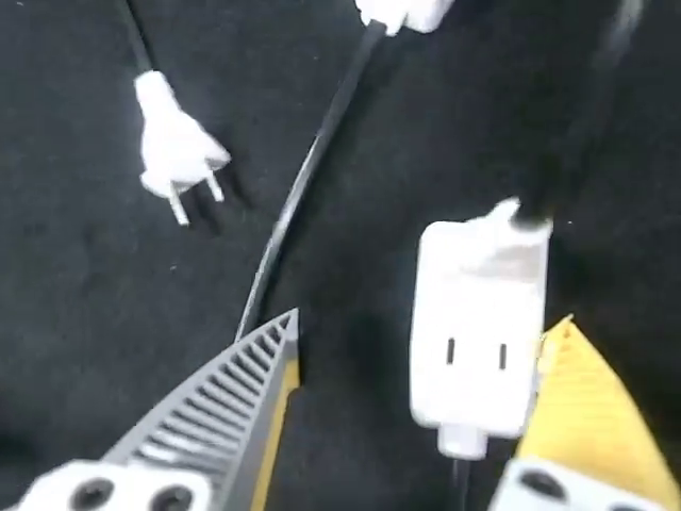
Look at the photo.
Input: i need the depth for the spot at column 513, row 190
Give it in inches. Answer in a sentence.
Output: As far as I can tell, the spot at column 513, row 190 is 5.5 in from the camera.
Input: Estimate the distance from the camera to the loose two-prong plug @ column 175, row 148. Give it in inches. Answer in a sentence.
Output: Looking through the camera, the loose two-prong plug @ column 175, row 148 is about 5.5 in away.
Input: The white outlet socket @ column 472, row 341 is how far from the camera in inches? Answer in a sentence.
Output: The camera is separated from the white outlet socket @ column 472, row 341 by 4.6 in.
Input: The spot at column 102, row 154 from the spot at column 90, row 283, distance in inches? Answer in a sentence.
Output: The straight-line distance between the spot at column 102, row 154 and the spot at column 90, row 283 is 1.6 in.
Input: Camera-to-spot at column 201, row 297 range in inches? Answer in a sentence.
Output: The distance from the camera to the spot at column 201, row 297 is 5.8 in.
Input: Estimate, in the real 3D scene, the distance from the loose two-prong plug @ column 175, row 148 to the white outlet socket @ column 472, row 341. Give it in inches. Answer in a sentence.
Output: Taking depth into account, the loose two-prong plug @ column 175, row 148 and the white outlet socket @ column 472, row 341 are 3.8 in apart.
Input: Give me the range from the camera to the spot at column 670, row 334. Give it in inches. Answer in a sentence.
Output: The distance from the camera to the spot at column 670, row 334 is 5.1 in.
